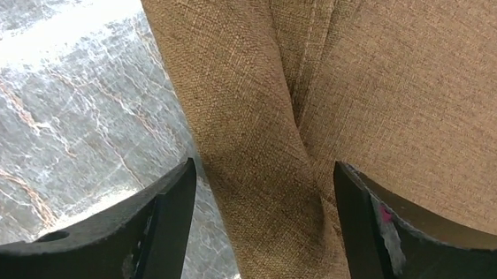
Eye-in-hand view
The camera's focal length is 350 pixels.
gripper tip distance to the brown napkin @ (x=383, y=46) ... 3.3 inches
